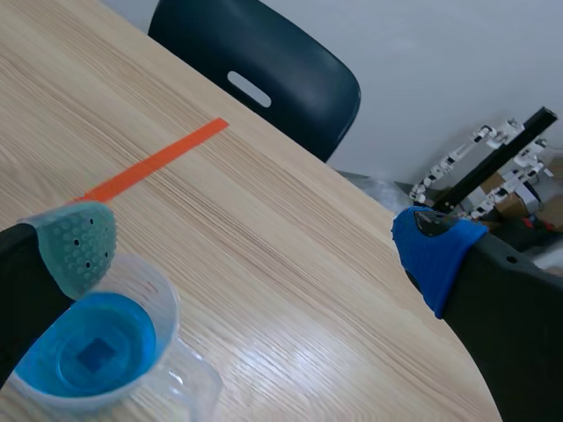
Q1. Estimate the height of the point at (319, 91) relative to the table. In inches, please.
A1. 1.3 in

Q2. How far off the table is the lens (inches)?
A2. 11.7 in

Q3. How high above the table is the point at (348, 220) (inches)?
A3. 0.0 in

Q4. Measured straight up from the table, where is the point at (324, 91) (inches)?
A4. 1.5 in

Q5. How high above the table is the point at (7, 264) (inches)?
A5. 8.3 in

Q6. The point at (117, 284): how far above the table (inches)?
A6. 2.0 in

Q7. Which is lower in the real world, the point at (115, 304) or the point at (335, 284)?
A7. the point at (335, 284)

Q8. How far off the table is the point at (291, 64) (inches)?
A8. 1.4 in

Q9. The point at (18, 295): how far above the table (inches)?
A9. 8.0 in

